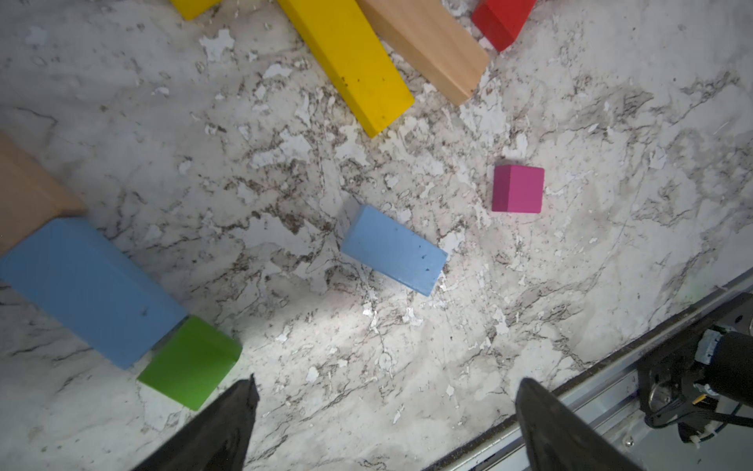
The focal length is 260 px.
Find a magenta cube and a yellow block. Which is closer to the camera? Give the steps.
Magenta cube: at (519, 182), depth ≈ 17.8 cm
Yellow block: at (333, 26), depth ≈ 13.3 cm
Comparison: 13.3 < 17.8
Answer: yellow block
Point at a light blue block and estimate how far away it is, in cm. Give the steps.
Location: (380, 242)
Endpoints: (351, 226), (440, 273)
Span in pixels = √((440 - 351)² + (273 - 226)²) = 101 px
Real span ≈ 6.2 cm
Depth = focal length · real span / span in pixels = 260 · 6.2 / 101 = 16.0 cm
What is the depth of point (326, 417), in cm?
16.8
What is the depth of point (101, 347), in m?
0.116
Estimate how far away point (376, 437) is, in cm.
18.0
